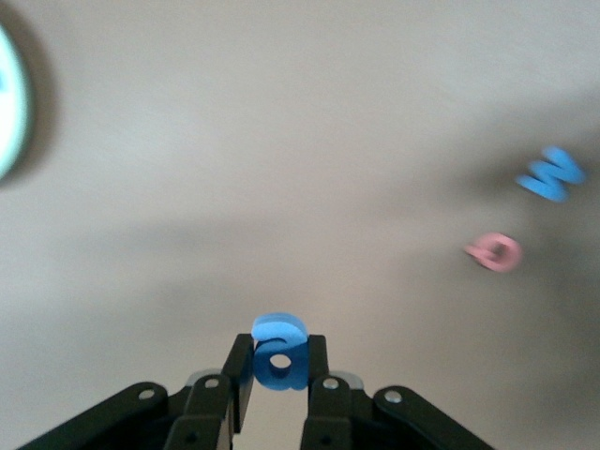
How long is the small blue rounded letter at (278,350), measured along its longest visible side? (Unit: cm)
3.2 centimetres end to end.
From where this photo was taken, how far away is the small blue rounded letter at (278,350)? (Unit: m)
It's 0.148 metres away.
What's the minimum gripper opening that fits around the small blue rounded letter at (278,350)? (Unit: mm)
Around 22 millimetres across.
